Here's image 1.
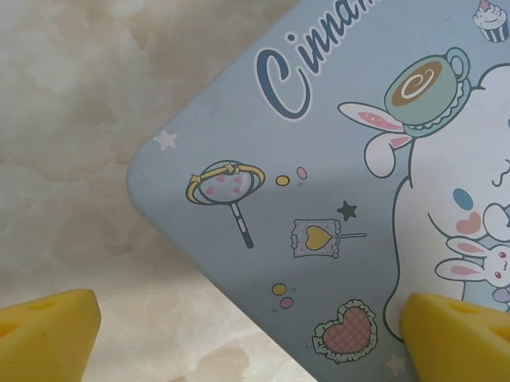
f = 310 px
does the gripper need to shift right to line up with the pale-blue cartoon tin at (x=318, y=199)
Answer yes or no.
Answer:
Yes
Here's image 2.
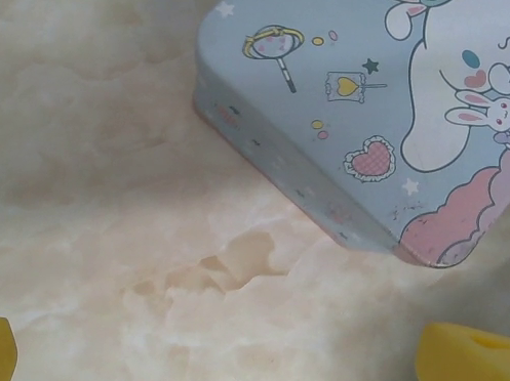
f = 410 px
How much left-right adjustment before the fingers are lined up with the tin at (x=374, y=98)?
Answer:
Right: 2.2 inches
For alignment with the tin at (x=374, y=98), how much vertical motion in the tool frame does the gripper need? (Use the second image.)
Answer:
Up: 1.5 inches
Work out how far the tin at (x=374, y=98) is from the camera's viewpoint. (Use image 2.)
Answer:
5.7 inches
